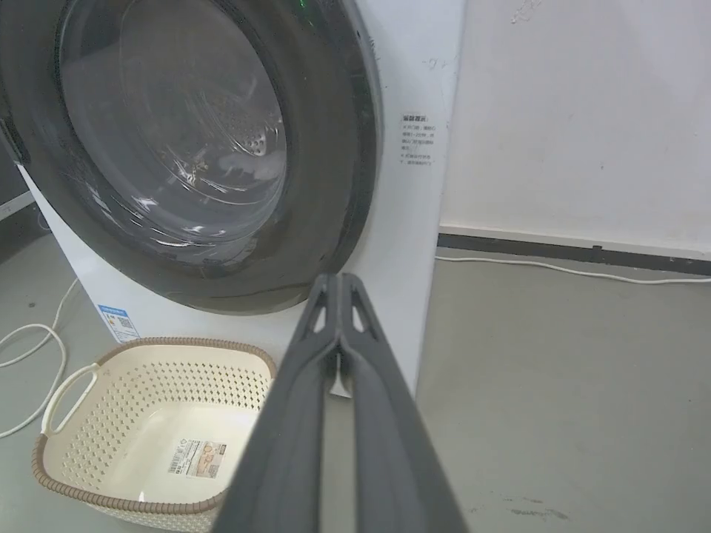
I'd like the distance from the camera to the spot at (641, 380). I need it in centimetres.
68.1 centimetres
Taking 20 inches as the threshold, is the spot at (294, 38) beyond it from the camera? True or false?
False
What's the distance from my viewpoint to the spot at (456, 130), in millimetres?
833 millimetres
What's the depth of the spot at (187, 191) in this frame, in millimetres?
491 millimetres
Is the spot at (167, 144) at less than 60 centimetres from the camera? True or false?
True
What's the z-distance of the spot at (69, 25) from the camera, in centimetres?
36.3 centimetres
